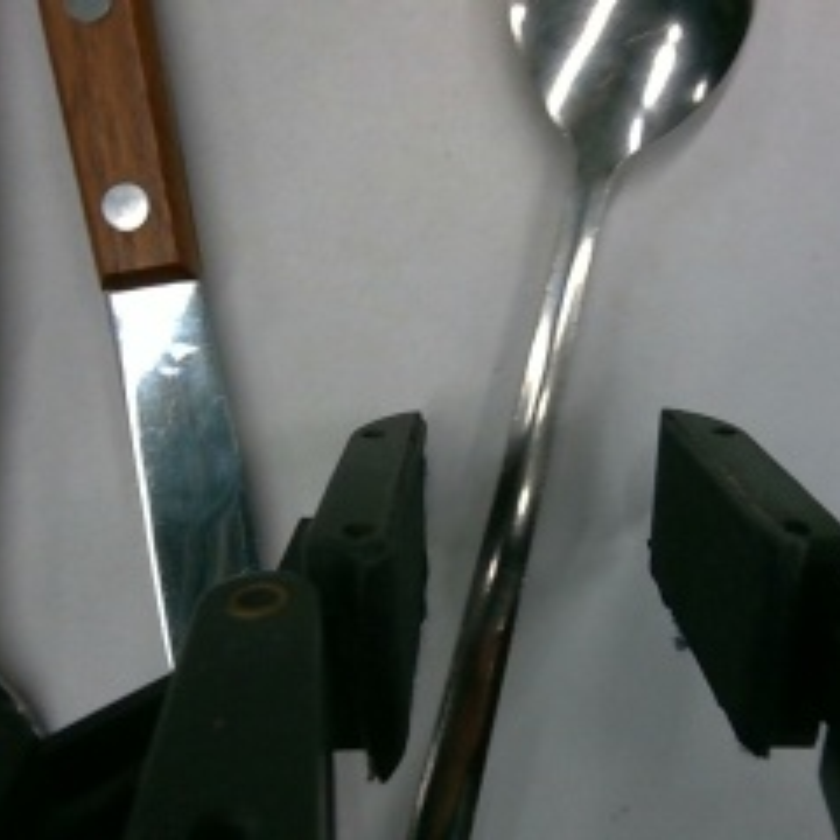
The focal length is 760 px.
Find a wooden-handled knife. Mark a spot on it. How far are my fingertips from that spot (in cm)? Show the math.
Where the fingertips would meet: at (543, 470), depth ≈ 11.4 cm
Wooden-handled knife: at (141, 166), depth ≈ 10.0 cm
Forward = object depth - fingertip depth = 10.0 - 11.4 = -1.4 cm
Right of the fingertips ≈ -5.4 cm
Down from the fingertips ≈ -4.1 cm
Distance = sqrt(forward^2 + right^2 + down^2) = sqrt((-1.4)^2 + (-5.4)^2 + (-4.1)^2) = 6.9 cm
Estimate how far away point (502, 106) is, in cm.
11.3
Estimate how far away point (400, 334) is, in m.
0.11
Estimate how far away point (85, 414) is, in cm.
10.9
